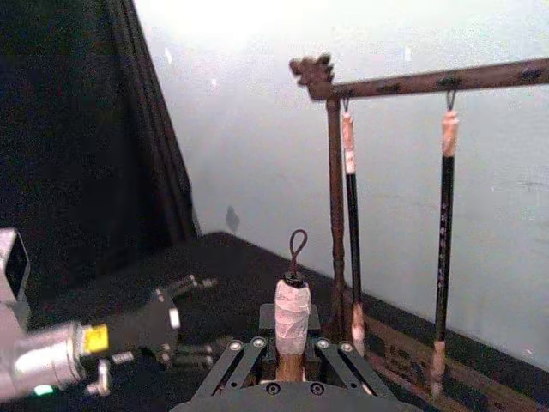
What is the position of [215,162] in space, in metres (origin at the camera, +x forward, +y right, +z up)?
(0.804, -0.135, 0.104)

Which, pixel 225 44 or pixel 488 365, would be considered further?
pixel 225 44

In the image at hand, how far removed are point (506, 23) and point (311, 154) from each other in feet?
1.00

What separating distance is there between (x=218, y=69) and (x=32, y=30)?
41.2 cm

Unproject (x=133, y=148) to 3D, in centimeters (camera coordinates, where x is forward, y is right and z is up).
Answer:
(88.5, -36.6, 15.3)

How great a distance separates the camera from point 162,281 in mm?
705

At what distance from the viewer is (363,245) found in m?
0.54

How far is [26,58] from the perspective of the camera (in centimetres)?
70.4

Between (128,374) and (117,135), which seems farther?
(117,135)

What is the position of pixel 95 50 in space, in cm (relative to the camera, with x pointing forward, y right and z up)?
(79.1, -41.8, 36.9)

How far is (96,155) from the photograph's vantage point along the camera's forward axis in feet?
2.71

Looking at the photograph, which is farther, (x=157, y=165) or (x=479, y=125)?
(x=157, y=165)

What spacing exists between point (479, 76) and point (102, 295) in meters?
0.74

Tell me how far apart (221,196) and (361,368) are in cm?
74.2

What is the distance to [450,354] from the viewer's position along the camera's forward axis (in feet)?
1.41

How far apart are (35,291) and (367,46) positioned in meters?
0.86

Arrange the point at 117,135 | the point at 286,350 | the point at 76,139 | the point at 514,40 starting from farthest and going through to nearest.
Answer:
the point at 117,135 → the point at 76,139 → the point at 514,40 → the point at 286,350

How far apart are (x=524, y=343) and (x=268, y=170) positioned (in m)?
0.47

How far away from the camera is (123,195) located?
0.89 m

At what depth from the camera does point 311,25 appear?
0.47 m

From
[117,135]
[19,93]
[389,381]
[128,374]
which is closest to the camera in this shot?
[389,381]

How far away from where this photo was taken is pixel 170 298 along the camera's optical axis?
0.38 meters

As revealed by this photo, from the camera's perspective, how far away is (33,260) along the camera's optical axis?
2.513 feet
